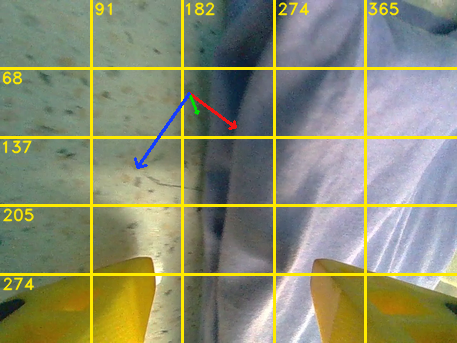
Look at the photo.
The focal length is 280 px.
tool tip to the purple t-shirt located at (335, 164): 2.0 in
